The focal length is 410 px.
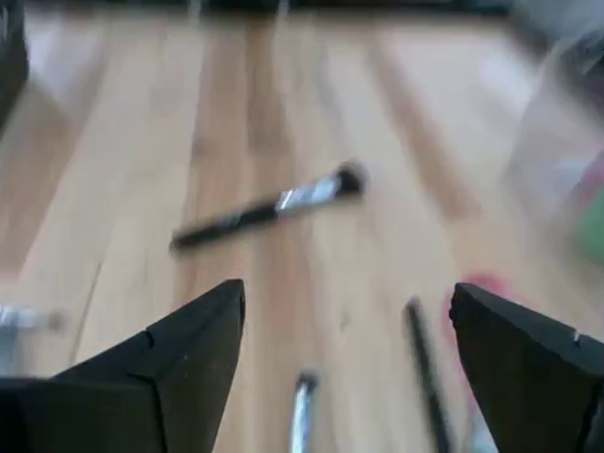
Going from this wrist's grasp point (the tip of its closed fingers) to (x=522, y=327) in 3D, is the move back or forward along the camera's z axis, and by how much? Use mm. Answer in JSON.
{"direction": "back", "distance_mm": 34}

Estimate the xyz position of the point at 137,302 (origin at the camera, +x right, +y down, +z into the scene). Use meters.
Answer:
(-0.090, 0.042, 0.226)

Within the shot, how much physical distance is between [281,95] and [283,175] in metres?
0.123

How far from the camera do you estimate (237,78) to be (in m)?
0.411

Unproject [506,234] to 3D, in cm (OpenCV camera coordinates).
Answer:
(14.2, 0.6, 28.1)

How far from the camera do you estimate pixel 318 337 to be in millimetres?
217

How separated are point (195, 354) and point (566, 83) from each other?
0.528 metres

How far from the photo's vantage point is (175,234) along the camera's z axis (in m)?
0.262

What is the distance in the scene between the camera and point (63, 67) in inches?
15.98

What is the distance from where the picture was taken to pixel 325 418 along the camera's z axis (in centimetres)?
18.9

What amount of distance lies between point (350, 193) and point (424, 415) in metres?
0.154

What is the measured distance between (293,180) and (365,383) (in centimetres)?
15.8

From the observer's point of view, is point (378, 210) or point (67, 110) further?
point (67, 110)

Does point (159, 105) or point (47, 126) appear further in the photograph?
point (159, 105)

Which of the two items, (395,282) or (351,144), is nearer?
(395,282)

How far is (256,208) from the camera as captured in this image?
275 millimetres

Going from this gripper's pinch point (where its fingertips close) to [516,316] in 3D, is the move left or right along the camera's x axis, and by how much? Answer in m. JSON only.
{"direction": "right", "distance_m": 0.030}

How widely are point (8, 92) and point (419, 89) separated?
36.9cm

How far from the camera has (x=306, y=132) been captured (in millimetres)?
352

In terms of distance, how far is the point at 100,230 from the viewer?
26.0 cm

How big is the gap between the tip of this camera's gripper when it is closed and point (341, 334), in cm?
11.8

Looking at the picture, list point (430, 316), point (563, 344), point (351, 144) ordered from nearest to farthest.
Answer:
point (563, 344) < point (430, 316) < point (351, 144)

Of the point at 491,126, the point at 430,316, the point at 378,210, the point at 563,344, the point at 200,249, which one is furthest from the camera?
the point at 491,126

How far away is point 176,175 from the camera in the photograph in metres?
0.302

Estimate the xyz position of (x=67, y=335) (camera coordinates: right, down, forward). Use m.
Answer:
(-0.120, 0.056, 0.210)

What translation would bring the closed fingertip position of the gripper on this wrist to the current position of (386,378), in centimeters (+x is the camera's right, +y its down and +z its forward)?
(3.1, 5.7, 9.5)

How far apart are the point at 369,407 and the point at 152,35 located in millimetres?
458
